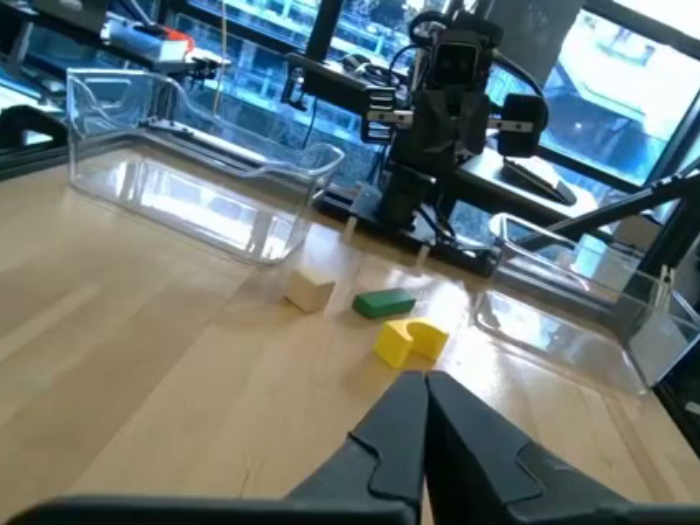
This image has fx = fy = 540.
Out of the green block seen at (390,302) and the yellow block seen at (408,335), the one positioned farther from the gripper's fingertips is the green block.
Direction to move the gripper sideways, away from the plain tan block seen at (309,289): right.
